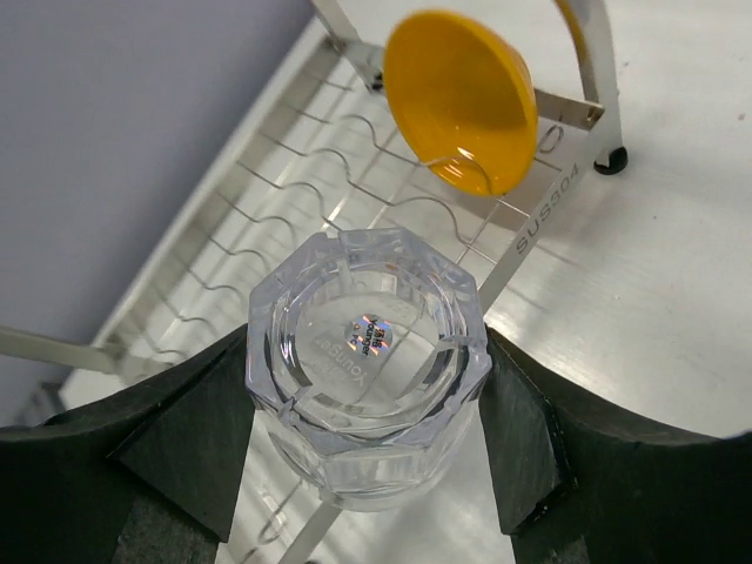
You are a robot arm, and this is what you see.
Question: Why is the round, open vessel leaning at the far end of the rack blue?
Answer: The vessel at the far end of the rack is not blue but yellow-orange.

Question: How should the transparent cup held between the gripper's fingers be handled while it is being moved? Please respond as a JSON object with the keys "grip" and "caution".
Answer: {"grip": "firm but gentle, with even pressure on both sides", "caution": "avoid knocking it against the metal wires or squeezing too hard"}

Question: To pick up the orange-yellow bowl at pixel [461, 100], how wide is it across? (Unit: metres) Leave out the unit.
Answer: 0.123

Question: How far would I have to move to get from the dish rack at pixel [293, 199] to the orange-yellow bowl at pixel [461, 100] in a straight line? (Unit: metres) Leave out the unit.
Answer: 0.225

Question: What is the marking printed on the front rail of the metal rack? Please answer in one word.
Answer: SUS304

